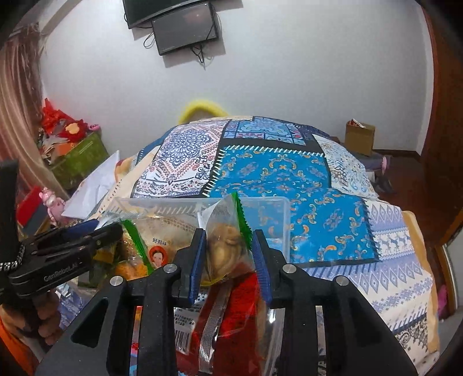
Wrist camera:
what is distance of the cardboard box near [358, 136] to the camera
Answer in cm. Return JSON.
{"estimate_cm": 82.9}
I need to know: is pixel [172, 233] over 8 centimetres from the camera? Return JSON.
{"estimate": true}
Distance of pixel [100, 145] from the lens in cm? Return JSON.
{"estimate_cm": 131.3}
